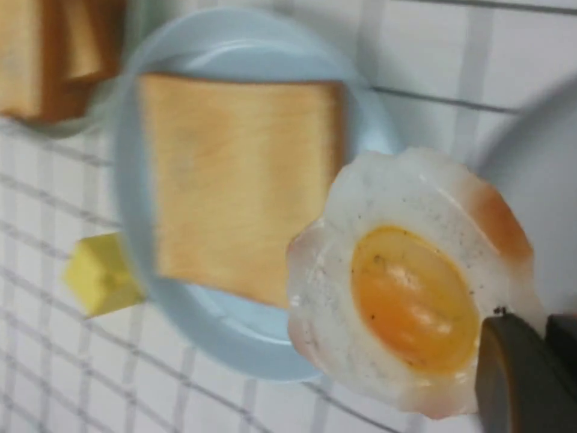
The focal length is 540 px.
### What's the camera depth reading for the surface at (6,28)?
35.1cm

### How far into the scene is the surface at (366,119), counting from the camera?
27.6cm

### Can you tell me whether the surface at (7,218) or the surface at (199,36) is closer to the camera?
the surface at (199,36)

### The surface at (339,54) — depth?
28.1cm

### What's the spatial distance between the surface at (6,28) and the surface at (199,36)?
13.1cm

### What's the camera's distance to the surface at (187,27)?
31.5cm

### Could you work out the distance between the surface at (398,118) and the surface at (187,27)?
13.4cm

